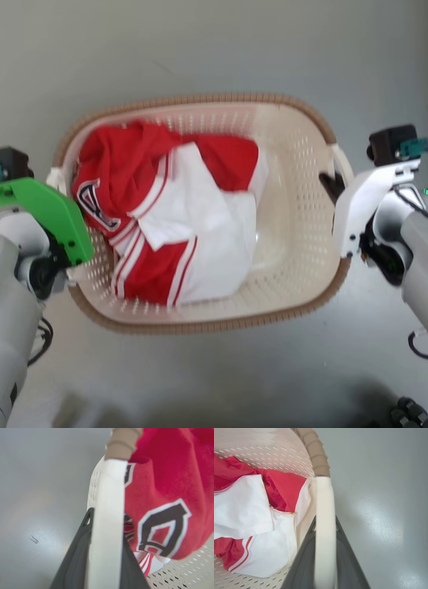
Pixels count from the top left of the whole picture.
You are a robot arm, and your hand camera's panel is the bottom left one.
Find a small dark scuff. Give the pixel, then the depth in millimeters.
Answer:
(33, 539), 176 millimeters

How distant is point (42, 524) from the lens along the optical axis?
177 mm

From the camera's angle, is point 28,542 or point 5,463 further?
point 28,542

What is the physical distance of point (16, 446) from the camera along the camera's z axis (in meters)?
0.14

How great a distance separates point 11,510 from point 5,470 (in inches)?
2.34

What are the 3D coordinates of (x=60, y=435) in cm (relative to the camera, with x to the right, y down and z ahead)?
(-7.2, -11.2, 15.6)

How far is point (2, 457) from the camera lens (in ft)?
0.44

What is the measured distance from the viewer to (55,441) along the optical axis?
156 mm

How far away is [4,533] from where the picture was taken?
15.6 cm

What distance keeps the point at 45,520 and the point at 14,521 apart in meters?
0.05

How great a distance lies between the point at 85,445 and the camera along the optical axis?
0.17 metres

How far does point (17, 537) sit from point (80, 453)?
174 millimetres

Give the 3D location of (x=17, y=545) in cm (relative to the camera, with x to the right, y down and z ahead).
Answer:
(-14.9, 6.2, 16.6)

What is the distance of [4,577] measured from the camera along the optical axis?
0.535 ft

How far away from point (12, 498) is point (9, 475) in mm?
34

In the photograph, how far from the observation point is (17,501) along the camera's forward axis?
0.16 meters
